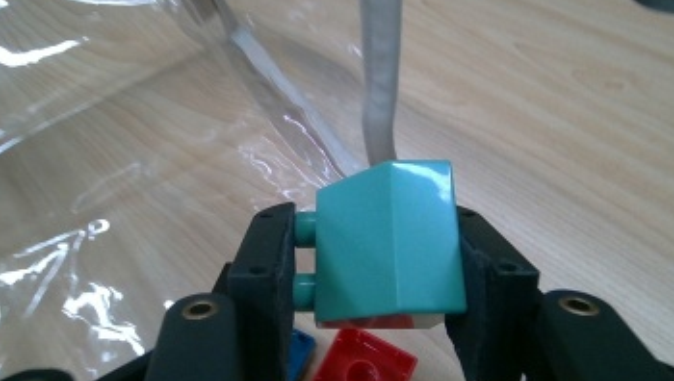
| point (x=220, y=235) camera depth | 216 mm |
| point (x=459, y=243) distance from lens | 87 mm |
| closest between point (x=465, y=76) and point (x=389, y=152) | point (x=389, y=152) |
| camera-to-point (x=199, y=185) distance | 234 mm |
| point (x=133, y=339) distance to camera | 191 mm |
| point (x=195, y=254) distance from viewpoint | 211 mm |
